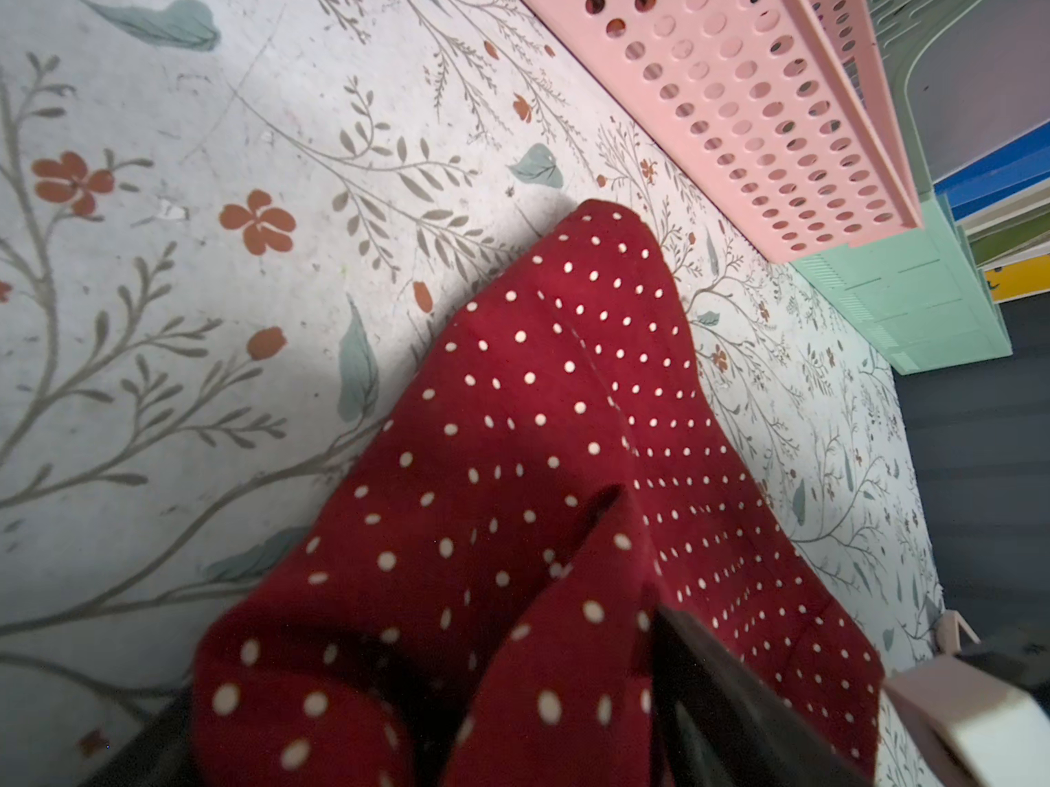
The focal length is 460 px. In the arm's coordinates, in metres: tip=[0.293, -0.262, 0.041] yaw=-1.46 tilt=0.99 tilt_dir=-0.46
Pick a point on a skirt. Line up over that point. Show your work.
Skirt: at (522, 462)
Where the gripper would land: (444, 629)
Error right in the image ≈ 0.030 m
Error up in the image ≈ 0.037 m
Image right, in the arm's axes = (cos(yaw), sin(yaw)) = (cos(-1.46), sin(-1.46)) = (0.111, -0.994)
Image up, in the arm's axes = (-sin(yaw), cos(yaw)) = (0.994, 0.111)
Move = error right × image right + error up × image up = 0.030 × (0.111, -0.994) + 0.037 × (0.994, 0.111) = (0.040, -0.026) m
Target = tip + move = (0.293, -0.262) + (0.040, -0.026) = (0.333, -0.288) m
Distance to move = √(0.040² + (-0.026)²) = 0.048 m
Lined up to begin with (within 0.02 m)? 0.048 ≥ 0.02, so no
